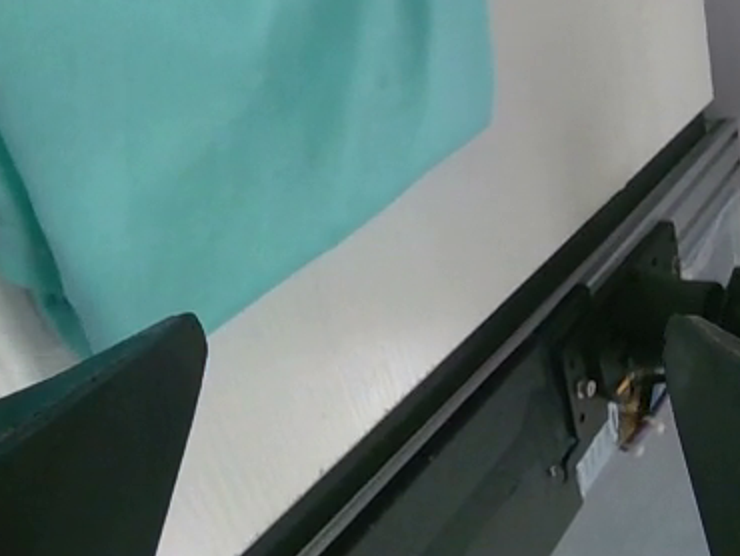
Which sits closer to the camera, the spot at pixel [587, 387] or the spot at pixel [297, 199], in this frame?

The spot at pixel [297, 199]

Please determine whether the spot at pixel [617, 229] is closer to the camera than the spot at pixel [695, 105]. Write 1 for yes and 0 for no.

1

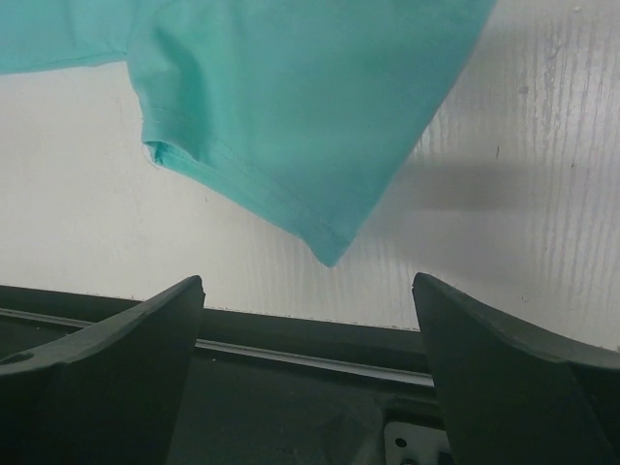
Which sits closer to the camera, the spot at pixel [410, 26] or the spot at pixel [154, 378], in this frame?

The spot at pixel [154, 378]

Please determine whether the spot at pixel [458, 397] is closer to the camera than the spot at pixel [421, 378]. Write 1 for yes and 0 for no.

1

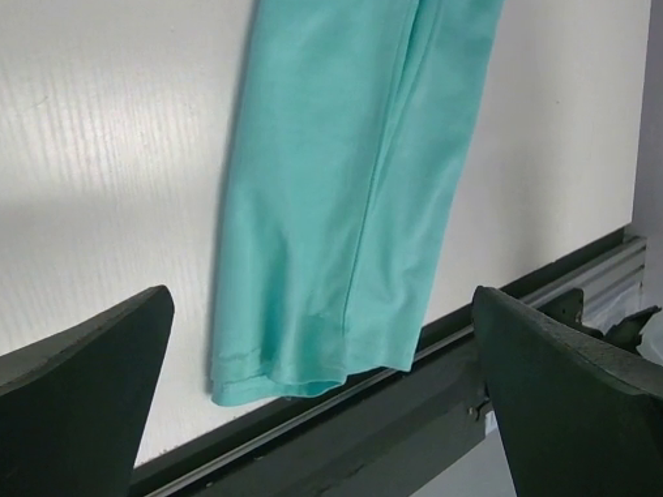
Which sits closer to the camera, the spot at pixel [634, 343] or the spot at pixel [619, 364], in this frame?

The spot at pixel [619, 364]

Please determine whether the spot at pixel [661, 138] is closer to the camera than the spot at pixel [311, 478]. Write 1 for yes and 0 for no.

0

